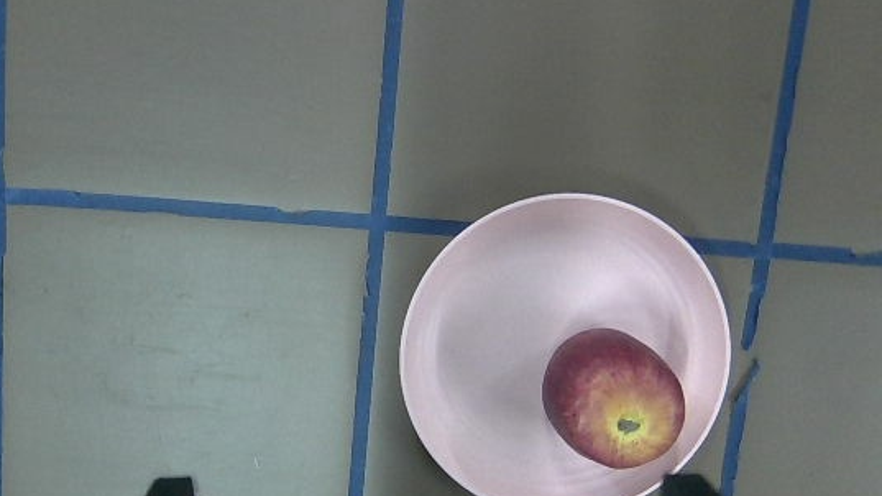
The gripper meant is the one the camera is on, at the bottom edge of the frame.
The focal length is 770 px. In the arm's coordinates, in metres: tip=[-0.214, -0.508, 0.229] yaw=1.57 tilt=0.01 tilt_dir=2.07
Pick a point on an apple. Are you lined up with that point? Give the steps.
Apple: pixel (613, 398)
Spot straight below the gripper: (395, 275)
Offset right in the picture ≈ 0.105 m
Offset up in the picture ≈ -0.052 m
Picture right, in the arm's axes = (cos(yaw), sin(yaw)) = (cos(1.57), sin(1.57)) = (0.001, 1.000)
Picture up, in the arm's axes = (-sin(yaw), cos(yaw)) = (-1.000, 0.001)
Move = offset right × picture right + offset up × picture up = 0.105 × (0.001, 1.000) + (-0.052) × (-1.000, 0.001) = (0.052, 0.105) m
New position = tip + move = (-0.214, -0.508) + (0.052, 0.105) = (-0.162, -0.403) m
Distance to move = √(0.052² + 0.105²) = 0.117 m
Lined up (within 0.02 m)? 0.117 ≥ 0.02, so no
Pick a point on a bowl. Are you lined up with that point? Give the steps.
Bowl: pixel (555, 266)
Spot straight below the gripper: (395, 275)
Offset right in the picture ≈ 0.090 m
Offset up in the picture ≈ 0.004 m
Picture right, in the arm's axes = (cos(yaw), sin(yaw)) = (cos(1.57), sin(1.57)) = (0.001, 1.000)
Picture up, in the arm's axes = (-sin(yaw), cos(yaw)) = (-1.000, 0.001)
Move = offset right × picture right + offset up × picture up = 0.090 × (0.001, 1.000) + 0.004 × (-1.000, 0.001) = (-0.004, 0.090) m
New position = tip + move = (-0.214, -0.508) + (-0.004, 0.090) = (-0.218, -0.418) m
Distance to move = √((-0.004)² + 0.090²) = 0.090 m
Lined up (within 0.02 m)? 0.090 ≥ 0.02, so no
